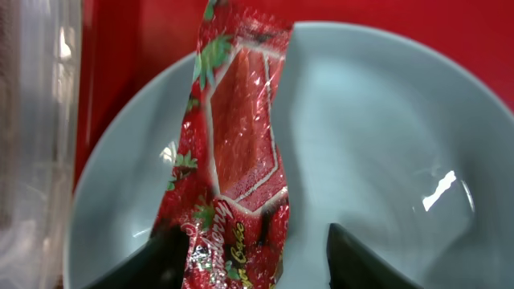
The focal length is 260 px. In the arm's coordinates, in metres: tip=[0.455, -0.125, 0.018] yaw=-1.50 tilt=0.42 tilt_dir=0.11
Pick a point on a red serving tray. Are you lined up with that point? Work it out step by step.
Red serving tray: pixel (140, 31)
Spot straight below the gripper: (254, 237)
Offset right in the picture ≈ -0.053 m
Offset up in the picture ≈ 0.083 m
Picture right, in the arm's axes = (cos(yaw), sin(yaw)) = (cos(-1.50), sin(-1.50)) = (0.071, -0.997)
Picture up, in the arm's axes = (-sin(yaw), cos(yaw)) = (0.997, 0.071)
Move = offset right * picture right + offset up * picture up = -0.053 * (0.071, -0.997) + 0.083 * (0.997, 0.071) = (0.079, 0.059) m
New position = tip + move = (0.455, -0.125) + (0.079, 0.059) = (0.534, -0.066) m
Length of the move = sqrt(0.079^2 + 0.059^2) = 0.099 m
Lined up (within 0.02 m)? 0.099 >= 0.02, so no
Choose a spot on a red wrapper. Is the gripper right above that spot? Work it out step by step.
Red wrapper: pixel (226, 201)
Spot straight below the gripper: (254, 237)
Offset right in the picture ≈ -0.011 m
Offset up in the picture ≈ 0.014 m
Picture right, in the arm's axes = (cos(yaw), sin(yaw)) = (cos(-1.50), sin(-1.50)) = (0.071, -0.997)
Picture up, in the arm's axes = (-sin(yaw), cos(yaw)) = (0.997, 0.071)
Move = offset right * picture right + offset up * picture up = -0.011 * (0.071, -0.997) + 0.014 * (0.997, 0.071) = (0.013, 0.012) m
New position = tip + move = (0.455, -0.125) + (0.013, 0.012) = (0.468, -0.113) m
Length of the move = sqrt(0.013^2 + 0.012^2) = 0.018 m
Lined up (within 0.02 m)? 0.018 < 0.02, so yes
